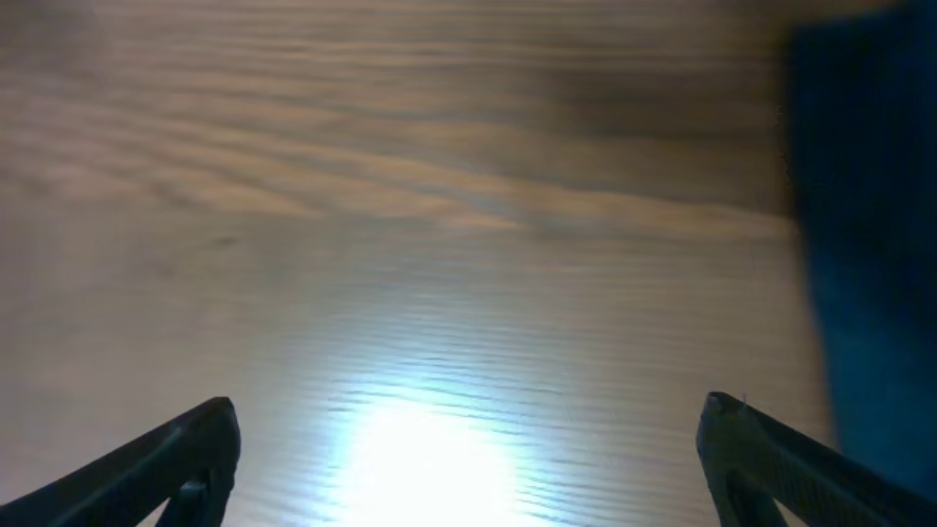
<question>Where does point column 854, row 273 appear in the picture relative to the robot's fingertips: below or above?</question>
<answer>Above.</answer>
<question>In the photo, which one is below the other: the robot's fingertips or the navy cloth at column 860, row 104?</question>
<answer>The robot's fingertips.</answer>
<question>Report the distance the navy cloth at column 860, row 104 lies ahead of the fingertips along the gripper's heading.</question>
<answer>13.8 centimeters.</answer>
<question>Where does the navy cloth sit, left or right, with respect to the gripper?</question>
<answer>Right.</answer>
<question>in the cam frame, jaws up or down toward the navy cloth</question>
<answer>Up.</answer>
